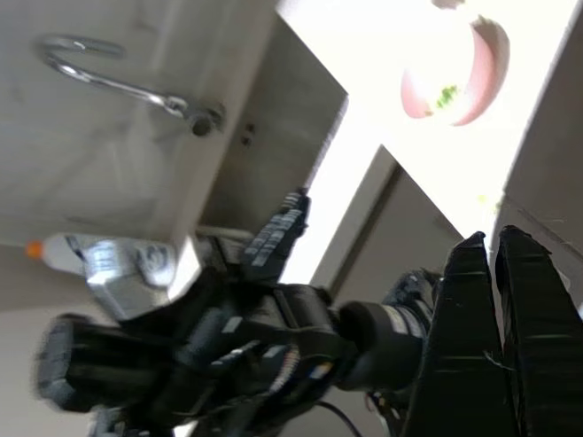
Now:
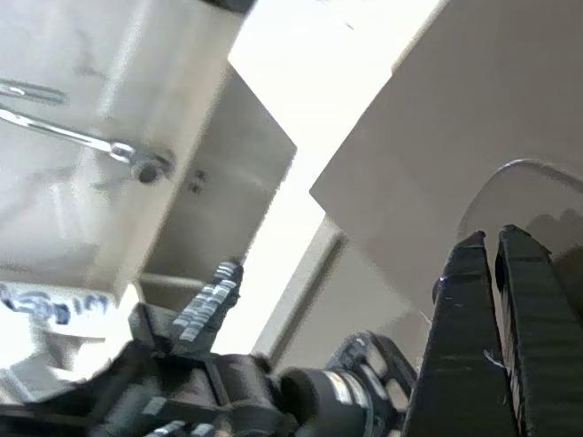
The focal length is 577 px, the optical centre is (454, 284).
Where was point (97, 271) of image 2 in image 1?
[156, 223]
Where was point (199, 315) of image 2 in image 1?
[268, 243]
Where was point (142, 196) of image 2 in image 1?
[196, 149]
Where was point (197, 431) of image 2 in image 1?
[268, 353]
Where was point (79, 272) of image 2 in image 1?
[139, 224]
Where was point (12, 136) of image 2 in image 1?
[75, 93]
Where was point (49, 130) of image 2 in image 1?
[108, 86]
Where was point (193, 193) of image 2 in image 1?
[244, 146]
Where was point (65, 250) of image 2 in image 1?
[126, 203]
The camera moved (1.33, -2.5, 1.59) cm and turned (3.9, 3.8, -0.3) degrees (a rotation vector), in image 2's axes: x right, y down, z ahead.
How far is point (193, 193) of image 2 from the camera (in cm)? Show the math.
Same point in image 1: (244, 146)
Lens distortion: small
Corrected for the turn = (244, 146) rotated by (-3.9, -3.8, 0.3) degrees = (203, 183)
Parallax in x = 203 − 193 = 10 px
Pixels from centre = 203 − 454 = -251 px
Depth = (focal length × move right − pixels from centre × move ahead) ÷ parallax = (577 × 1.33 − (-251) × 1.59) ÷ 10 = (767.41 − (-399.09)) ÷ 10 = 1166.5 ÷ 10 = 116.7 cm
